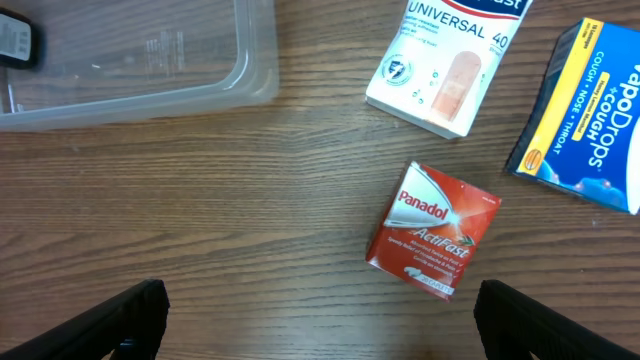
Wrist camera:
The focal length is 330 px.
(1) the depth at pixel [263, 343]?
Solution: It's 30.8 cm away.
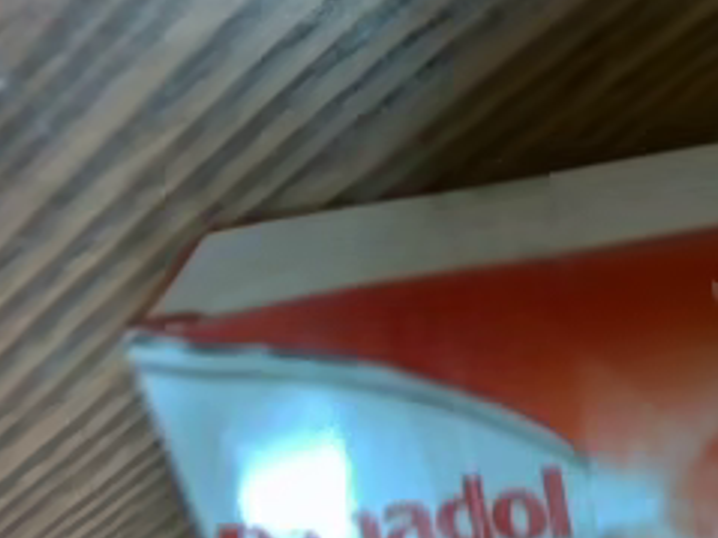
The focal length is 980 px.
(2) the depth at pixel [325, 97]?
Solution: It's 11.8 cm away.
